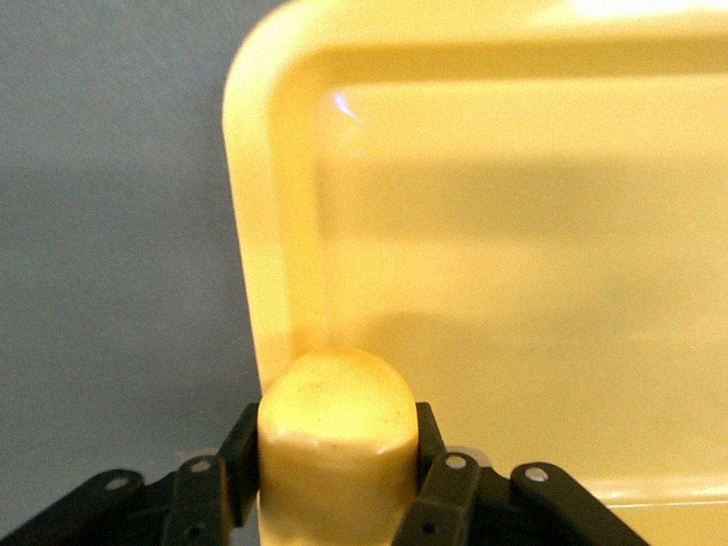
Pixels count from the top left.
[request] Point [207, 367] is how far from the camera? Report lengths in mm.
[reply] It's about 198 millimeters away.
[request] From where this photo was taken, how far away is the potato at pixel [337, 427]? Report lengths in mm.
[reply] I'd estimate 118 millimeters.
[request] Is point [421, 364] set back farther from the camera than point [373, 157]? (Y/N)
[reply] Y
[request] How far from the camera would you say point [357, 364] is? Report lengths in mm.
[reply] The camera is 132 millimeters from point [357, 364].
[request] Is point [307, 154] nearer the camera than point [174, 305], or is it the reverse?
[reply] Point [307, 154], it seems.
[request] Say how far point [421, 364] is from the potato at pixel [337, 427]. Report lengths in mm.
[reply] approx 84 millimeters
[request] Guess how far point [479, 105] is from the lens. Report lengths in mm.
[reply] Maybe 158 millimeters.
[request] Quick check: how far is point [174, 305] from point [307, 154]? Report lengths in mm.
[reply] approx 87 millimeters
